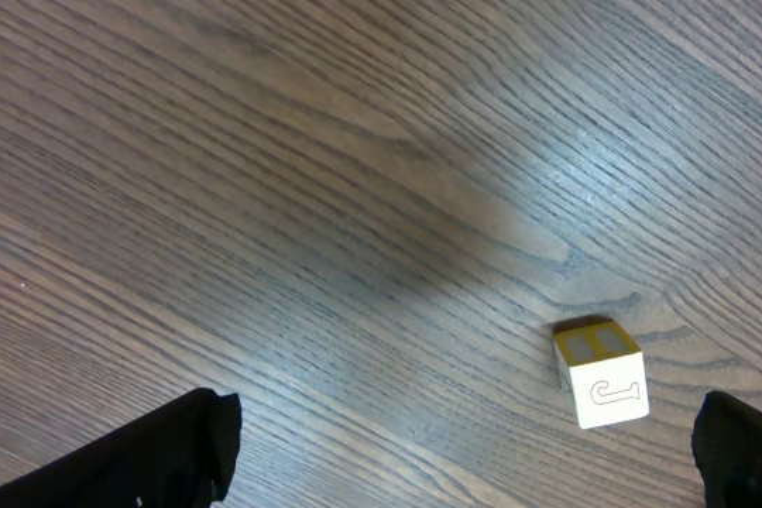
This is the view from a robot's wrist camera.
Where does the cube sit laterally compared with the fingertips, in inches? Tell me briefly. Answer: Close to 2.4 in to the right.
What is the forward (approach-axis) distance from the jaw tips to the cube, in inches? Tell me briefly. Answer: Close to 3.2 in.
